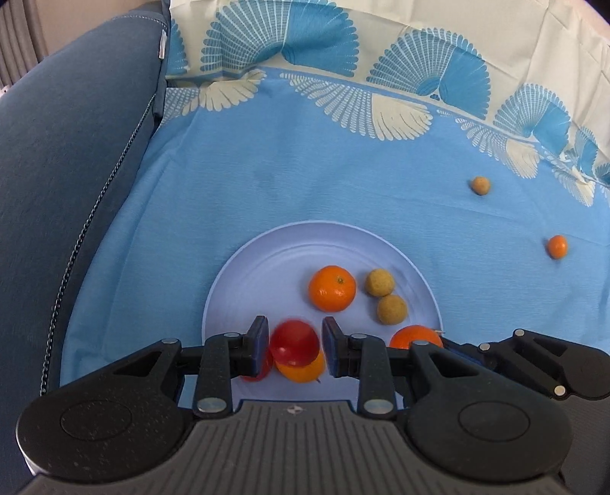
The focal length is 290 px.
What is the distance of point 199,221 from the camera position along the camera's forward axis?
26.0 cm

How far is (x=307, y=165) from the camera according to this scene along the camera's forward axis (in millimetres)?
318

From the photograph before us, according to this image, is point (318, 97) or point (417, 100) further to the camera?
point (417, 100)

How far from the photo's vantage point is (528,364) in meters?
0.112

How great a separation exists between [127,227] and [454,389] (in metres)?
0.272

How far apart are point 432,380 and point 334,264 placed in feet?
0.612

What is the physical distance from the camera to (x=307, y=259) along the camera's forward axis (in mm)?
250

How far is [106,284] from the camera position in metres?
0.203

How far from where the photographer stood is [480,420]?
4.7 centimetres

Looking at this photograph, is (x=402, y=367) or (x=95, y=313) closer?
(x=402, y=367)

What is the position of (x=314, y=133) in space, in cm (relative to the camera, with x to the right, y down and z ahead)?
(2.1, -15.8, 34.4)

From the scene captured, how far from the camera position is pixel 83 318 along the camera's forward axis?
178mm

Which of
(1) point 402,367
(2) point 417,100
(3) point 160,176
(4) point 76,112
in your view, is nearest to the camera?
(1) point 402,367

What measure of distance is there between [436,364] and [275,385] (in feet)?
0.473

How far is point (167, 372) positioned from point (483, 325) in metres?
0.292

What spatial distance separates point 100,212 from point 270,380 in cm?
22.7

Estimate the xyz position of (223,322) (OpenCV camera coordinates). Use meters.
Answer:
(-0.057, 0.051, 0.207)

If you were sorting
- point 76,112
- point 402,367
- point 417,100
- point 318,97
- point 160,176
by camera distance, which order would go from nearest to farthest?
point 402,367
point 76,112
point 160,176
point 318,97
point 417,100

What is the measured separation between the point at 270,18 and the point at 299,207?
31.0cm

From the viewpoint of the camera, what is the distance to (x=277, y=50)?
0.359 m

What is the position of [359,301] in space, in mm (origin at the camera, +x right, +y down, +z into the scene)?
(53, 40, 239)

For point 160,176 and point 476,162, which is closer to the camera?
point 160,176

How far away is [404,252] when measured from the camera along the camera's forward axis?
0.916ft
